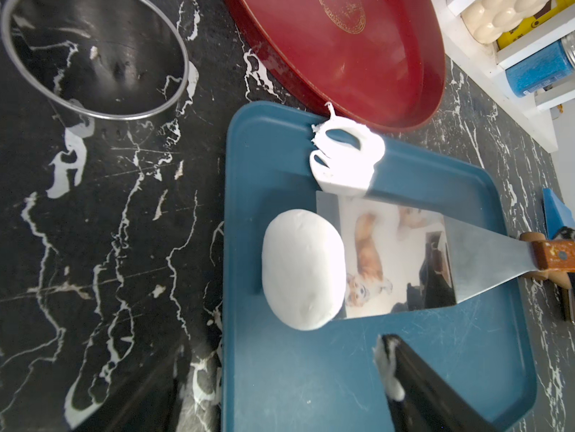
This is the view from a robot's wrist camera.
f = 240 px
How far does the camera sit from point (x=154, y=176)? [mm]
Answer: approx. 145 mm
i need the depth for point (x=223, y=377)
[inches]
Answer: approx. 5.3 in
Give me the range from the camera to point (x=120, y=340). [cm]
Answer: approx. 12.5 cm
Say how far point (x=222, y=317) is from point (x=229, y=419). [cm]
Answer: approx. 5.0 cm
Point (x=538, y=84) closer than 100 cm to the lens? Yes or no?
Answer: yes
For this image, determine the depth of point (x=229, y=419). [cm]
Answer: approx. 13.6 cm
